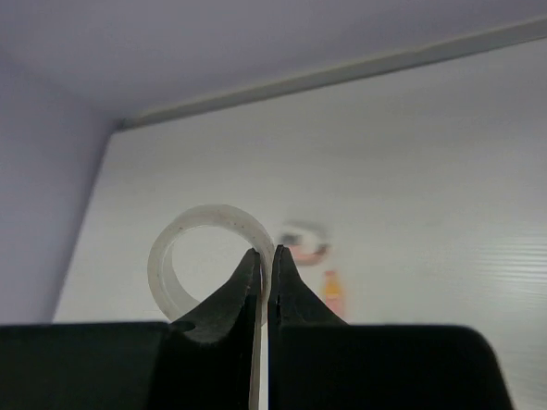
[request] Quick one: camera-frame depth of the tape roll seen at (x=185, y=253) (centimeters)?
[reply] 53.5 cm
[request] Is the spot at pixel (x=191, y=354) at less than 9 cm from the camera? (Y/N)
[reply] Y
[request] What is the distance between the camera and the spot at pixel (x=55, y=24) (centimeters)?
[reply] 55.0 cm
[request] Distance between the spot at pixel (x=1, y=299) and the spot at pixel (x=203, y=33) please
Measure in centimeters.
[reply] 54.4 cm
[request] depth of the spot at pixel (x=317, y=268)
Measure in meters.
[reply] 0.409 m
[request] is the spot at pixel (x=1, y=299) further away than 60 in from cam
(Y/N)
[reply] N
